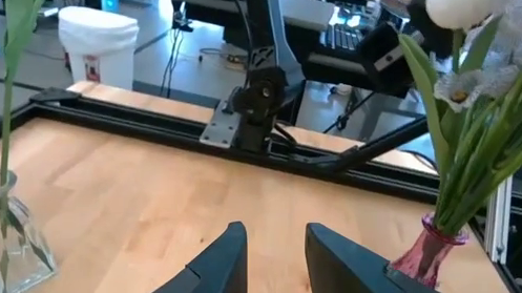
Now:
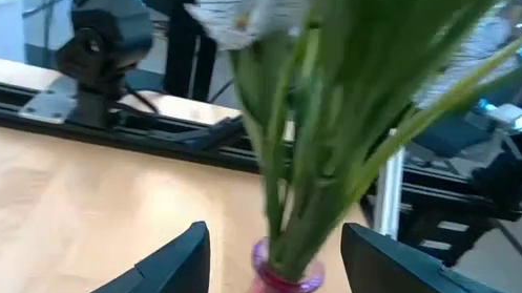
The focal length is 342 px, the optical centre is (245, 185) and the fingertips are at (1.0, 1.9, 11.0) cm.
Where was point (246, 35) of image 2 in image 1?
[461, 105]
